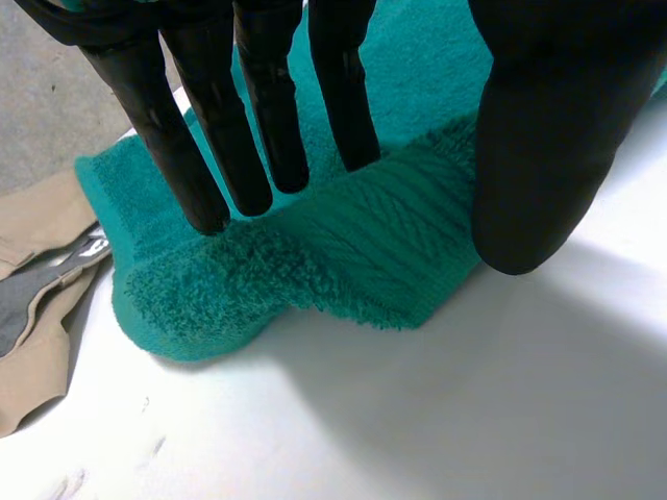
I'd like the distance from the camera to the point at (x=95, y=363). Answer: ~7.9 inches
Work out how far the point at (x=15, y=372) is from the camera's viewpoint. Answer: ~7.9 inches
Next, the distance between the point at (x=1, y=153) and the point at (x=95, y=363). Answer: ~20.6 inches
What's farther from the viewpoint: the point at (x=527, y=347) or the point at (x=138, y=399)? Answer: the point at (x=138, y=399)
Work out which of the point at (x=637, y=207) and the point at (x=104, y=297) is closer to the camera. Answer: the point at (x=637, y=207)
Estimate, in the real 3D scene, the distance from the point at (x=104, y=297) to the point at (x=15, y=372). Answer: ~2.2 inches
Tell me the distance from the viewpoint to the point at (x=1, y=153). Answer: ~21.8 inches
